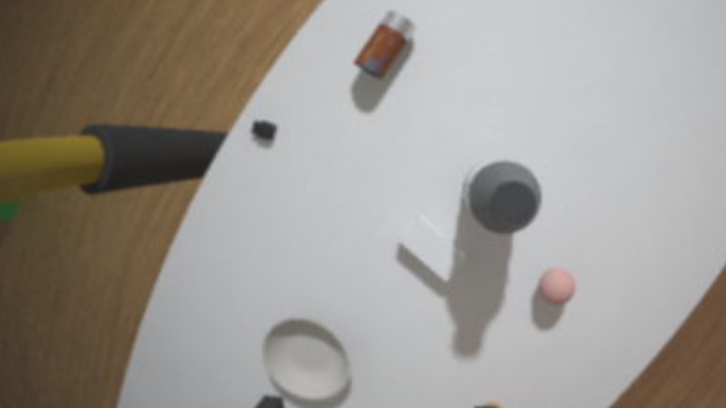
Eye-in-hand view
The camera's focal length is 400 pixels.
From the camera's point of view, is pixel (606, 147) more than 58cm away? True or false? false
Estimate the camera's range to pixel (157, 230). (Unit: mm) Depth: 1322mm.
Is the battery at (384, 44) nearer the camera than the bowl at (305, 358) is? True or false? true
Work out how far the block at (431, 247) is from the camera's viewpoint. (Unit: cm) 37.3cm.
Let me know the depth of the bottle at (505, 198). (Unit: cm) Approximately 25.5cm.
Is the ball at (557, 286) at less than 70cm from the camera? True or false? true
